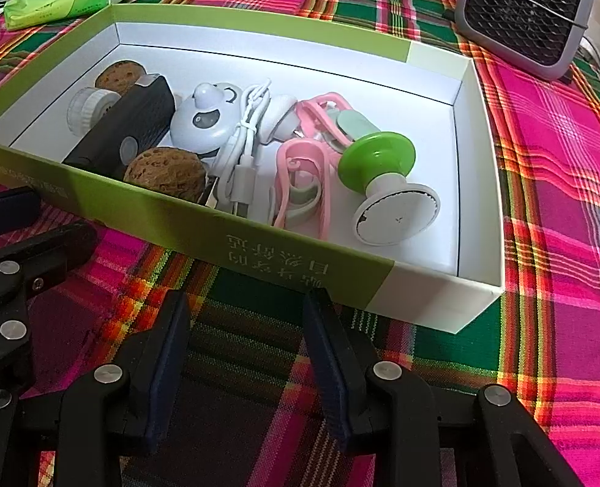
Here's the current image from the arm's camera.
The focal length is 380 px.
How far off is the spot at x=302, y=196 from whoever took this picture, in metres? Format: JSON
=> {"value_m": 0.142}
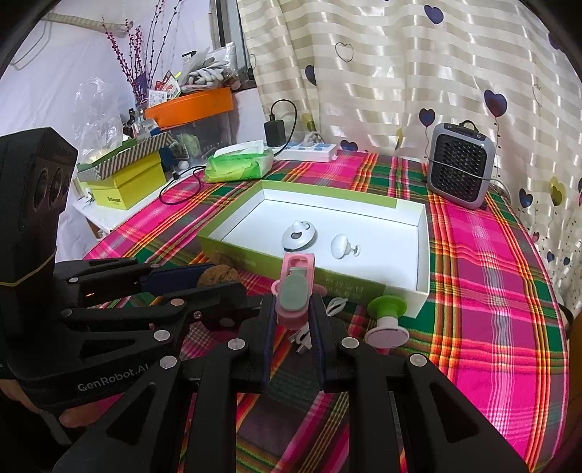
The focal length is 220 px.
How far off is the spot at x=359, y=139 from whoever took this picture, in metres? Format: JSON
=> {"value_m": 0.509}
